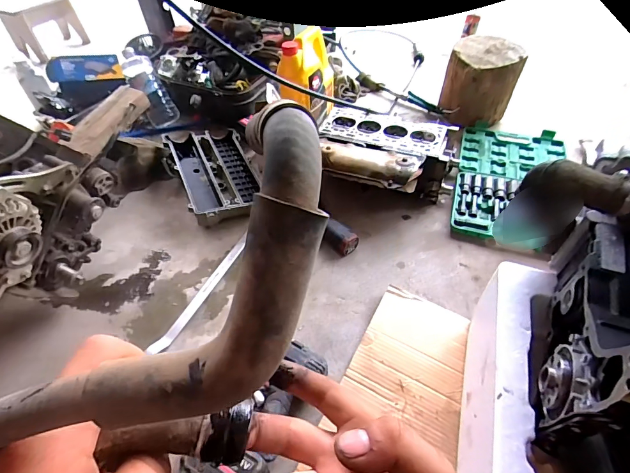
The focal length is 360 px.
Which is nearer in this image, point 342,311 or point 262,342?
point 262,342

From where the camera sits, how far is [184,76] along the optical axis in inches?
48.57

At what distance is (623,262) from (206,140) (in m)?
1.03

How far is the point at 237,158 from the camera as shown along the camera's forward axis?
1114 mm

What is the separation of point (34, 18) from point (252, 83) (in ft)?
3.84

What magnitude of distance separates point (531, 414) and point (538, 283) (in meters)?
0.23

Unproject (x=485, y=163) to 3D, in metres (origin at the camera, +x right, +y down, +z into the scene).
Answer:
(0.507, -0.218, 1.081)

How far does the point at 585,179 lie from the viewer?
0.45 m

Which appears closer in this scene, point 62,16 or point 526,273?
point 526,273

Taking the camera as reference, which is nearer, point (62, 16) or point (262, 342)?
point (262, 342)

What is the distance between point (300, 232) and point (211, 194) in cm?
94.5

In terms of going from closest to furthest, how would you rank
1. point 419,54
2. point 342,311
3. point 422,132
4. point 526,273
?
1. point 526,273
2. point 342,311
3. point 422,132
4. point 419,54

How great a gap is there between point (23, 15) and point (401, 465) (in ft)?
7.03

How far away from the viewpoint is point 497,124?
4.120 feet

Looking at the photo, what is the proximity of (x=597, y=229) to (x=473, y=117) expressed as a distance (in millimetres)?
783

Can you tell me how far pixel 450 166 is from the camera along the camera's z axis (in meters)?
1.06

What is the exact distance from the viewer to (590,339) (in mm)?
422

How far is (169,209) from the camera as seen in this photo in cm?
101.3

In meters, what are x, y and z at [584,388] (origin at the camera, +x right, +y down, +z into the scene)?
(0.311, 0.176, 0.419)

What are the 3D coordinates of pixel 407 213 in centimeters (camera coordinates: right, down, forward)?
(24.8, -6.1, 96.9)

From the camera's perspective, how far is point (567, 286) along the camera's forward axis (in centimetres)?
53.7

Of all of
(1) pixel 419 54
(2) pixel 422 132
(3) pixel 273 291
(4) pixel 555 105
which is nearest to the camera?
(3) pixel 273 291

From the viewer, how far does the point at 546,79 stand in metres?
1.54
